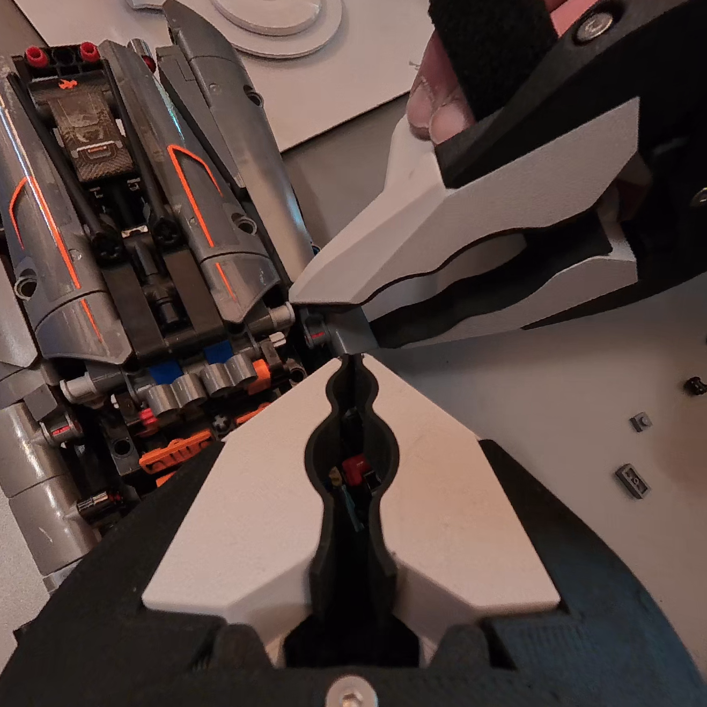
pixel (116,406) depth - 4.9 inches
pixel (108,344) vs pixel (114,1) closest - pixel (108,344)
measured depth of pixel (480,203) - 4.4 inches
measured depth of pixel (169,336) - 4.8 inches
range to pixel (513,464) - 3.4 inches
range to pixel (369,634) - 4.9 inches
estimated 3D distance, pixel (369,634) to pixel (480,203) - 5.0 inches
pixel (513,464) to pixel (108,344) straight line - 4.2 inches
